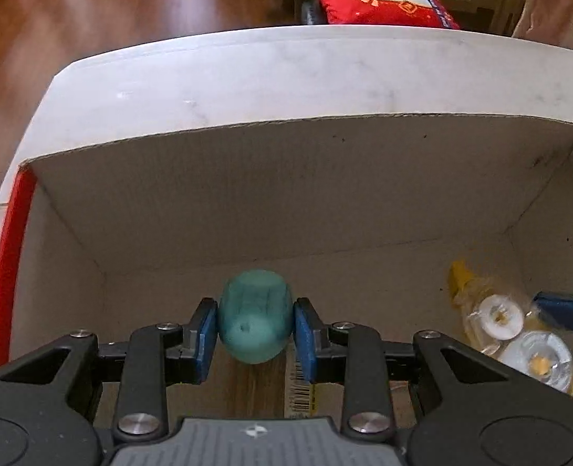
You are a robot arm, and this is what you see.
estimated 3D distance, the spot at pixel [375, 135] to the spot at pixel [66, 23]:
221.1 cm
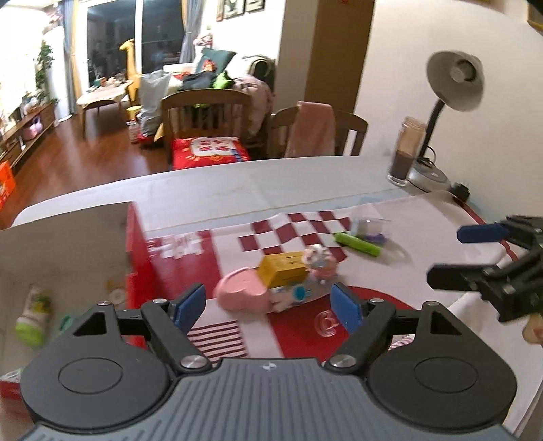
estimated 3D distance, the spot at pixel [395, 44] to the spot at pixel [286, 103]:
131.9 cm
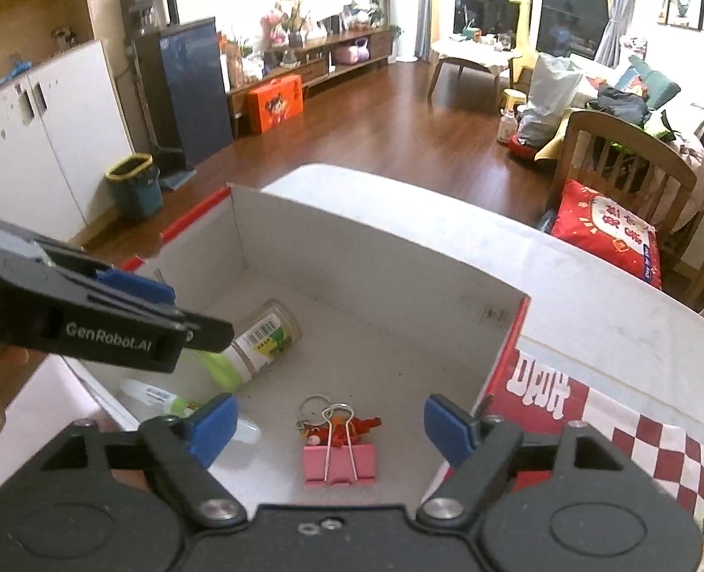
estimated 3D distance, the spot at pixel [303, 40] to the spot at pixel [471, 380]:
317.9 cm
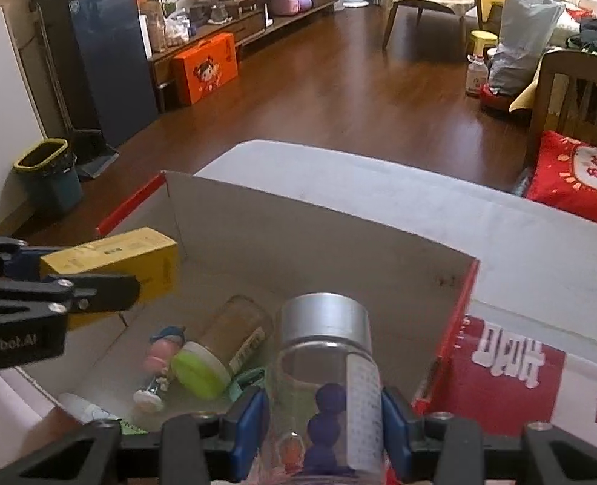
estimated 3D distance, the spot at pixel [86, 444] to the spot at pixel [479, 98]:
275.8 cm
